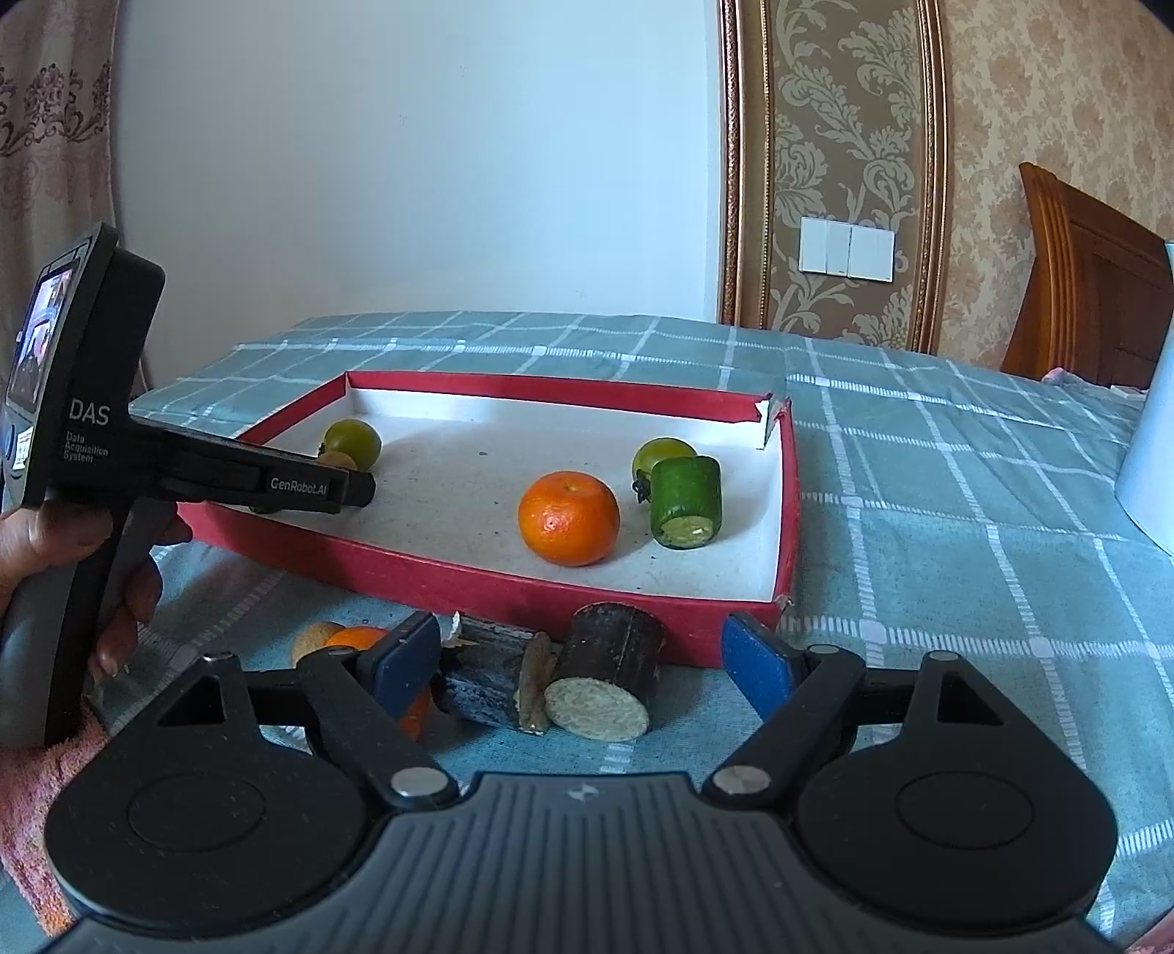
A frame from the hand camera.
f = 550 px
- Suppose you trimmed away the left half of the picture. Would most of the green tomato at column 348, row 435 remain?
= no
- In standard pixel coordinates, does the green tomato at column 348, row 435 have a smaller x-coordinate than the tangerine at column 569, row 514?
= yes
